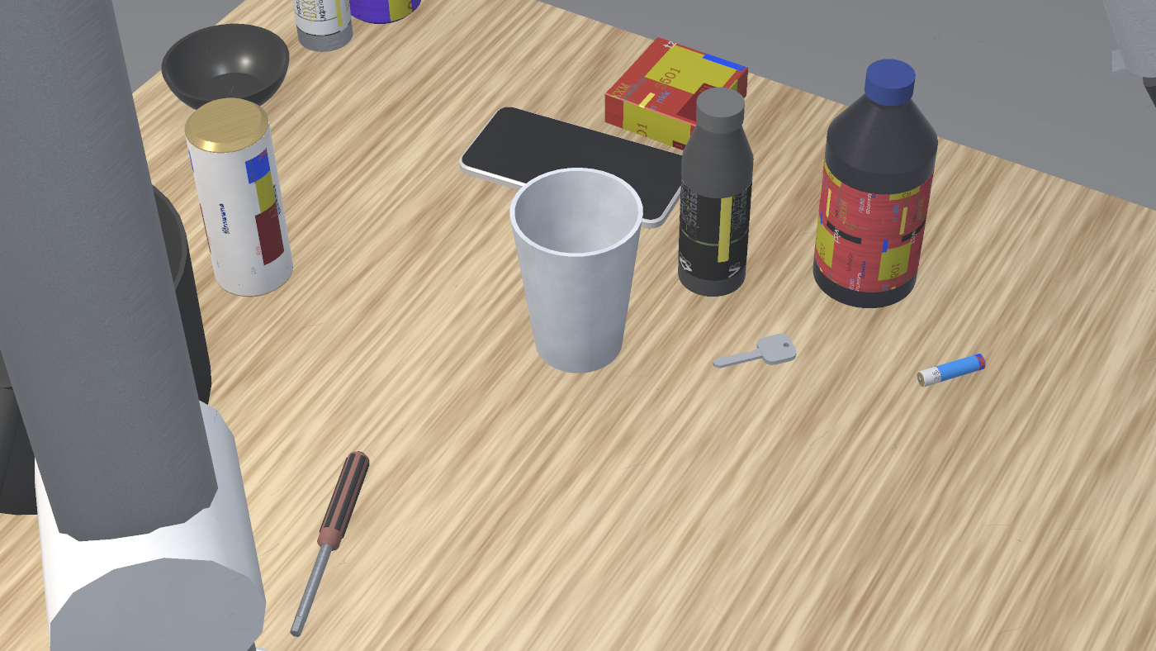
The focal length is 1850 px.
depth of the battery at pixel <951, 370>
I need it in centimetres. Round it. The camera depth at the battery at pixel <951, 370> is 118 cm.
Given the bowl at pixel <226, 64> and the spot at <262, 158>, return the one closer to the camera. Depth-wise, of the bowl at pixel <226, 64> and the spot at <262, 158>, the nearer is the spot at <262, 158>.
Please report the distance between the lens and the key at pixel <765, 350>. I need it in centimetres. Round it. Judging by eye, the key at pixel <765, 350> is 120 cm from the camera.
The bowl at pixel <226, 64> from the spot at <262, 158>, distance in centimetres? Round it. A straight line from the bowl at pixel <226, 64> to the spot at <262, 158> would be 27 cm long.
Depth-wise, which is further back, the spot at <168, 221> or the phone at pixel <566, 144>? Measured from the camera, the farther of the spot at <168, 221> and the phone at pixel <566, 144> is the phone at pixel <566, 144>.
Tell me how far into the scene the spot at <206, 41> sits, measured from the camera. I need it in centimetres. Round it. The camera sees the spot at <206, 41> at a depth of 141 cm.
